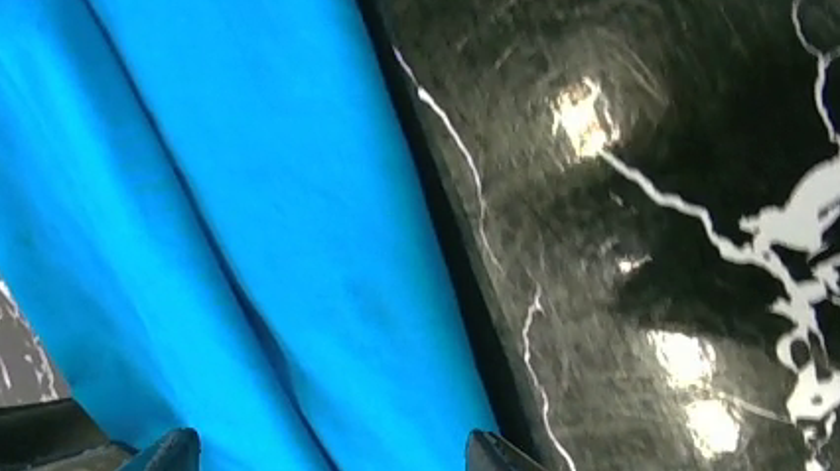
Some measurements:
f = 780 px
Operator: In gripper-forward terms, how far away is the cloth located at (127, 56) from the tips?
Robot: 11.2 centimetres
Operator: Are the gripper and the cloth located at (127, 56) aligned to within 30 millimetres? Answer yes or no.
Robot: No
